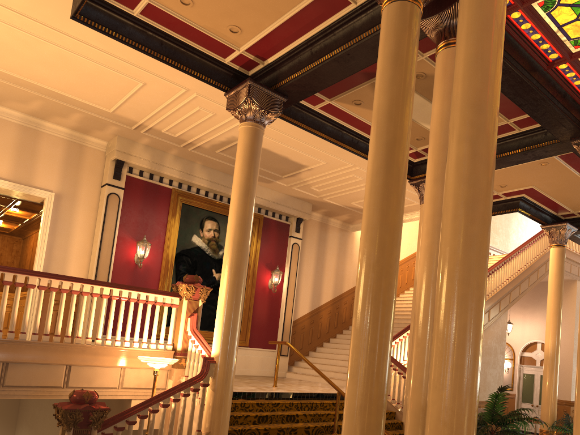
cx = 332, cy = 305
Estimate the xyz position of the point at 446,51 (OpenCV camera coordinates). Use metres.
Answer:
(1.12, -2.48, 4.82)

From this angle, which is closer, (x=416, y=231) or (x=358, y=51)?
(x=358, y=51)

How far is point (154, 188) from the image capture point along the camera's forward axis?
11.0 metres

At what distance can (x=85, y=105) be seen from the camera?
29.1 feet

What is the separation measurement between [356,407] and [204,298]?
455 cm

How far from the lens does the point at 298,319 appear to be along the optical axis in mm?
14047

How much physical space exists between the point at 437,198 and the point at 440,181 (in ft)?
0.54

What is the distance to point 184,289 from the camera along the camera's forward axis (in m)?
7.52

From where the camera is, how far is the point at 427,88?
23.4 feet

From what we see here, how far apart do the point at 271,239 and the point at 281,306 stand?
1.83m

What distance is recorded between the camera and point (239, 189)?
684 cm

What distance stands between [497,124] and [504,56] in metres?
2.93

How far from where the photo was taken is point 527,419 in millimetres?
3781

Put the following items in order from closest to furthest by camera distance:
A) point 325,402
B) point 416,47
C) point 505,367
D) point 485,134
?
point 485,134, point 416,47, point 325,402, point 505,367

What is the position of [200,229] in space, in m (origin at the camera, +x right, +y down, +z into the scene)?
(-3.09, -1.80, 11.73)

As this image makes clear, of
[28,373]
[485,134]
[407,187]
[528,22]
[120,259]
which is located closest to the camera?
[485,134]

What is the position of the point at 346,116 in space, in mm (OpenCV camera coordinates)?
(258, -3143, 8195)

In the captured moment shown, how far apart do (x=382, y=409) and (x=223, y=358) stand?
3.24m

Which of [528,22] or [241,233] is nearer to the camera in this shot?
[528,22]

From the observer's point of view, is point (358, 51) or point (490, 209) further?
point (358, 51)

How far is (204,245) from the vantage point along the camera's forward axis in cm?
1181

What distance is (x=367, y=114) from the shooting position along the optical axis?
8077mm

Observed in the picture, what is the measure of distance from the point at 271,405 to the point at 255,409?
306 millimetres
